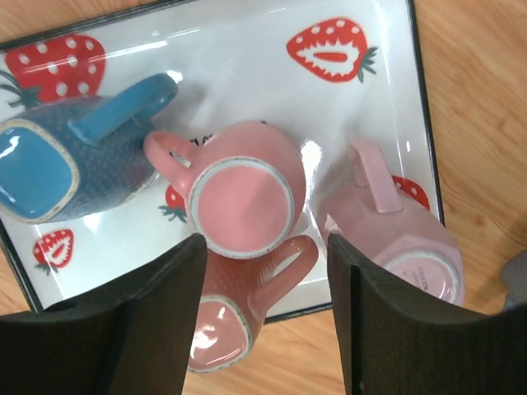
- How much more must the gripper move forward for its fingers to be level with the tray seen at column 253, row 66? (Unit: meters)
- Along the tool axis, the tray seen at column 253, row 66 sits beyond the tool tip by 0.167 meters.
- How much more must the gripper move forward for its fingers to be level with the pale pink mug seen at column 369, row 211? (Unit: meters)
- Along the tool axis, the pale pink mug seen at column 369, row 211 sits beyond the tool tip by 0.053 meters.
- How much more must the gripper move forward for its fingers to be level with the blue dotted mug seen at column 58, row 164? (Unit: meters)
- Along the tool axis, the blue dotted mug seen at column 58, row 164 sits beyond the tool tip by 0.047 meters.
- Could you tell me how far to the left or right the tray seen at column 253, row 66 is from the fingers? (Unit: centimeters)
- The horizontal offset in the image from the tool tip to the tray seen at column 253, row 66 is 1.5 centimeters to the left.
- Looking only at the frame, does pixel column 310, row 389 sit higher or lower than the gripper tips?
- Pixel column 310, row 389 is lower in the frame.
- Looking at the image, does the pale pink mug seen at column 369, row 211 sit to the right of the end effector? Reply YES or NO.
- YES
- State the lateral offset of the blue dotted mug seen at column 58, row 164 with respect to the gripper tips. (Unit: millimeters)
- The sideways correction needed to align the end effector with the blue dotted mug seen at column 58, row 164 is 108 millimeters to the left.
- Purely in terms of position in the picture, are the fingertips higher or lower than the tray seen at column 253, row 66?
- The fingertips are lower in the picture.
